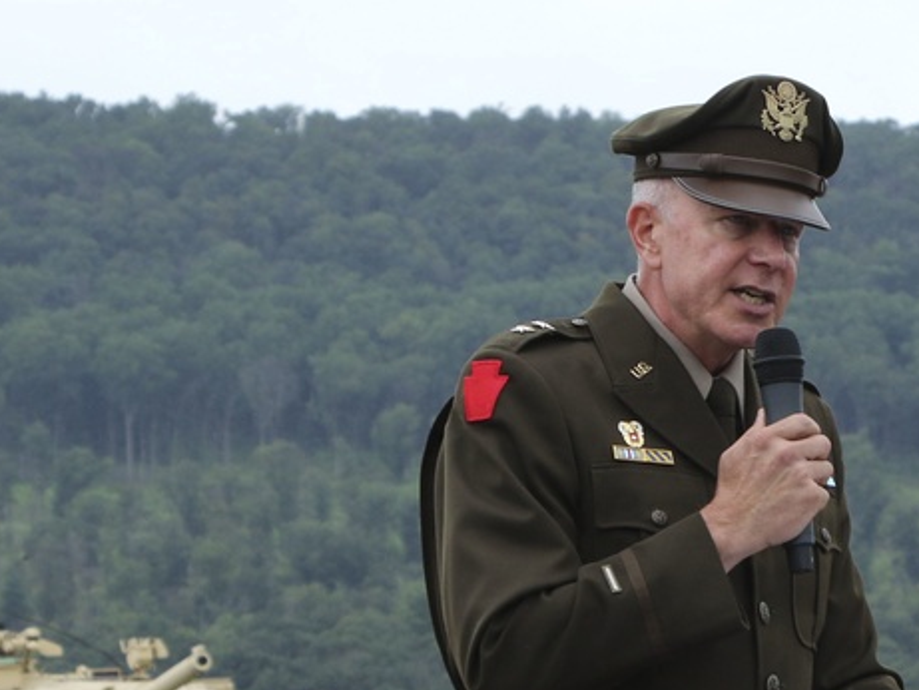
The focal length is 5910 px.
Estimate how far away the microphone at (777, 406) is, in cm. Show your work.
Opposite edges: (775, 326), (792, 569)
True span across the view ~ 28.6 cm
Apparent span = sqrt((792 - 775)**2 + (569 - 326)**2) = 244 px
Distance from the camera = focal length * true span / apparent span = 5910 * 28.6 / 244 = 692.7 cm
